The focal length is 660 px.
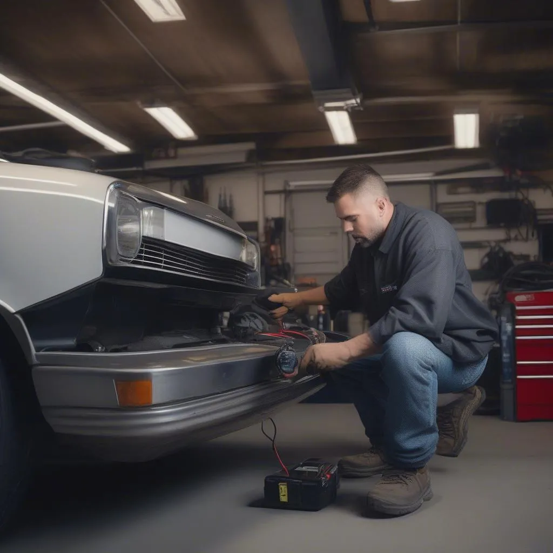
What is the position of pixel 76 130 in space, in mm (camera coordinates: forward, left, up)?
(8266, 2495, 1815)

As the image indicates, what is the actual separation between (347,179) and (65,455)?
1304 millimetres

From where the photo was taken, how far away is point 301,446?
10.4 ft

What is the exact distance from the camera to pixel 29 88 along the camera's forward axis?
5906 mm

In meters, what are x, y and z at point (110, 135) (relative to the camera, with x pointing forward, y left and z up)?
(7.77, 1.95, 1.65)

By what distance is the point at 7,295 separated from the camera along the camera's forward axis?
5.32 feet

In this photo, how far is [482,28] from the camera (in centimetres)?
506

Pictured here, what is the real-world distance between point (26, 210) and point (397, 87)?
5540 millimetres

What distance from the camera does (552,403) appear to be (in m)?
4.20

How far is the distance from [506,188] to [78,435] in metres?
7.22

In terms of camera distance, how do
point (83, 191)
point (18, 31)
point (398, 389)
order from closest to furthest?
point (83, 191), point (398, 389), point (18, 31)

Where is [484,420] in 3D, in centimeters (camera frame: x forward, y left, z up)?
(423, -133, -92)

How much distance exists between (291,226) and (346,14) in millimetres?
3843

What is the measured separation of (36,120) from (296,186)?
126 inches

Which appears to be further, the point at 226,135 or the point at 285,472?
the point at 226,135

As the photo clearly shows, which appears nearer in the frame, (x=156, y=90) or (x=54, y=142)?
(x=156, y=90)

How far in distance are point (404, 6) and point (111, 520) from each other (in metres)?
4.09

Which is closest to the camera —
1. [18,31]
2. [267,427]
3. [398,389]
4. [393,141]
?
[398,389]

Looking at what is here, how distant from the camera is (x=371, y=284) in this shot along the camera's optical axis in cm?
254

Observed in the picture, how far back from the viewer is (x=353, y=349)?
81.4 inches

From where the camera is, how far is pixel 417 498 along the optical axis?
2.04 metres

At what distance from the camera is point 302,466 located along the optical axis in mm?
2230

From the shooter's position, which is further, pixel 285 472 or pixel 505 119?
pixel 505 119
